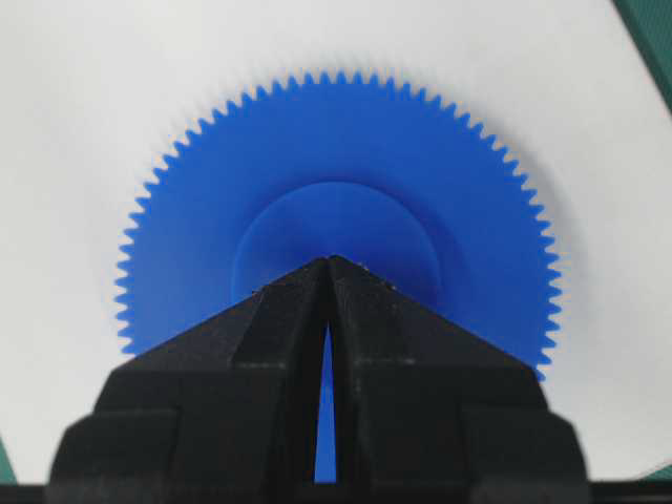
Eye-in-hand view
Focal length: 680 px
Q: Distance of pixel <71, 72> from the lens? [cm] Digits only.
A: 18.3
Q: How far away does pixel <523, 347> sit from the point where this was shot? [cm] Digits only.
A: 16.9
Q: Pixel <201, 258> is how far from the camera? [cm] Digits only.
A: 17.3
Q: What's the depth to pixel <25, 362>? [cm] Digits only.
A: 18.8
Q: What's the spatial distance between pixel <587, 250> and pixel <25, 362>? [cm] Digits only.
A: 15.2
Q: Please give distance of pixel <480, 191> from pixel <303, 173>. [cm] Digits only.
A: 4.4
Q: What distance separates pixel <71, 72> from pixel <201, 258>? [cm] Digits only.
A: 6.3
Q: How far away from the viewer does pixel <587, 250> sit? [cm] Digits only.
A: 16.9
